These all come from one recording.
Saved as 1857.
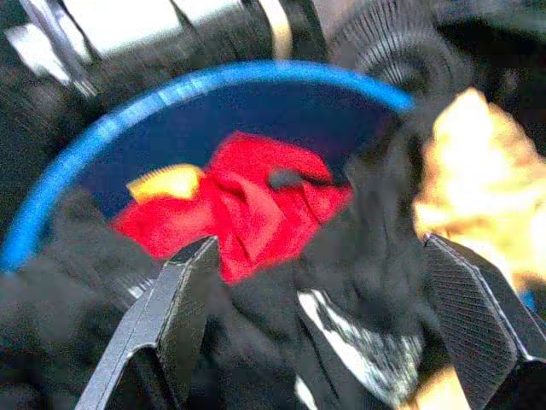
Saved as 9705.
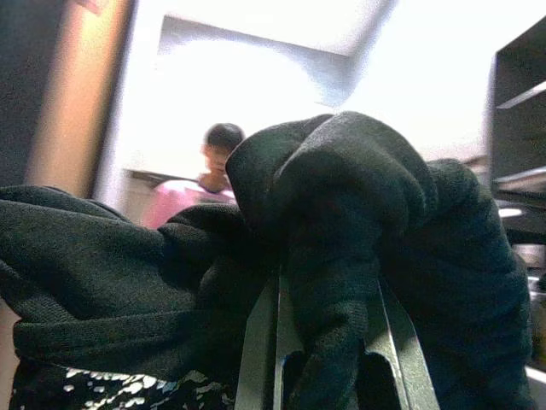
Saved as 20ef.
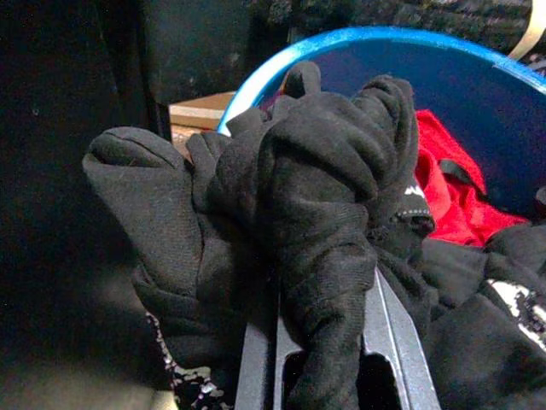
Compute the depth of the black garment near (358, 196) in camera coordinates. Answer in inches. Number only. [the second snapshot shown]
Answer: 2.5
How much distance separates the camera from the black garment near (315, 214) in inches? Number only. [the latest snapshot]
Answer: 2.9
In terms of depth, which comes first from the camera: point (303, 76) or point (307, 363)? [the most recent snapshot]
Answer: point (307, 363)
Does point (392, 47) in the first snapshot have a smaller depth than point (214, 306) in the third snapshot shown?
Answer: No.
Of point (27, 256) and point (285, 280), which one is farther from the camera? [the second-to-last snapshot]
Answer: point (27, 256)
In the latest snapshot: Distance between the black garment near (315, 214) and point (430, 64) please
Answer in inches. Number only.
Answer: 11.2
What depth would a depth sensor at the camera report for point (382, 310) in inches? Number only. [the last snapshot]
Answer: 2.9
